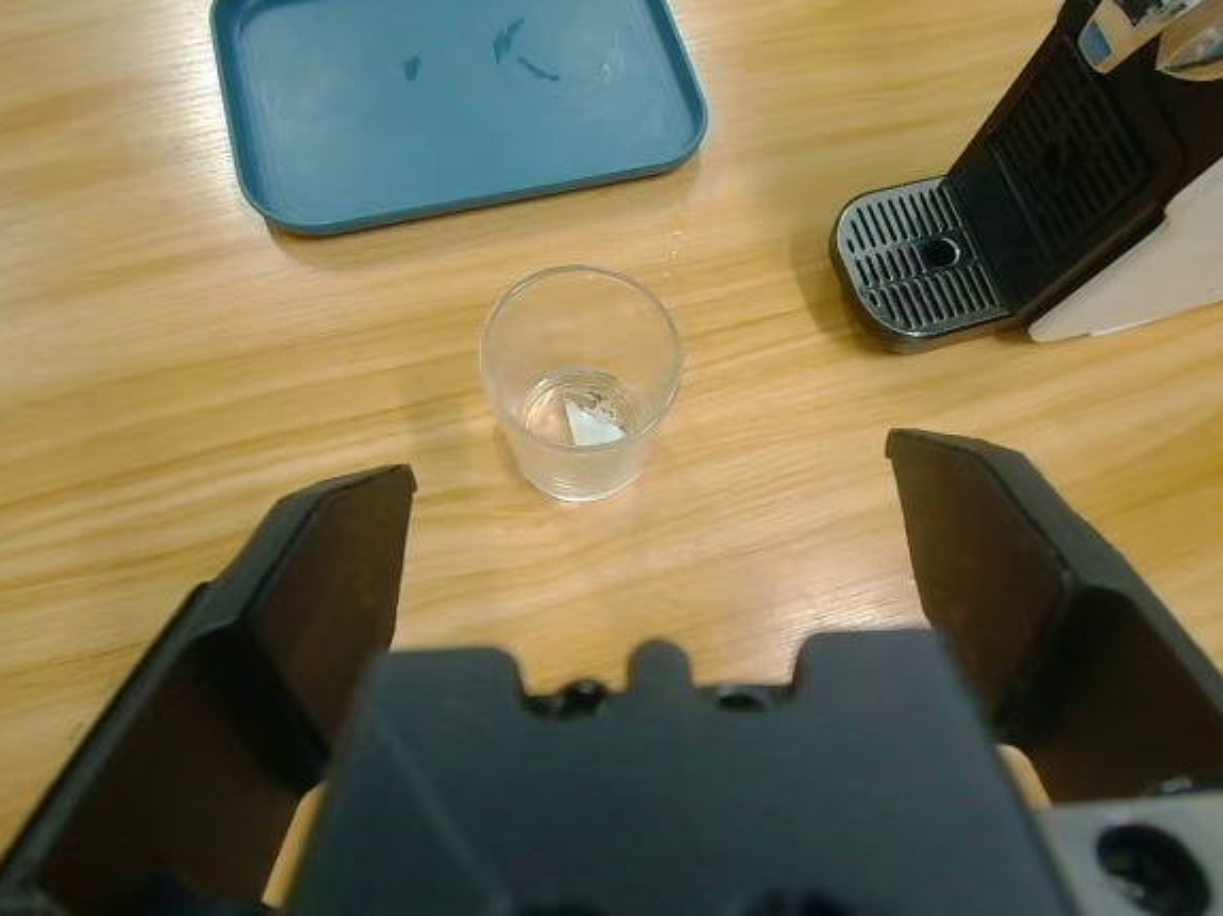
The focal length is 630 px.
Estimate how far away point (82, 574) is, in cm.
26.3
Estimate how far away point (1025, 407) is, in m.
0.333
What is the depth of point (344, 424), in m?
0.290
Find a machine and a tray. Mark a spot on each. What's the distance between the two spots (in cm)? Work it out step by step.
Machine: at (1130, 190), depth ≈ 24.0 cm
Tray: at (397, 90), depth ≈ 33.3 cm
Offset in the image plane ≈ 33.2 cm
Depth offset = 33.3 - 24.0 = 9.3 cm
Straight-line distance = √(offset in the image plane² + depth offset²) = √(33.2² + 9.3²) = 34.5 cm
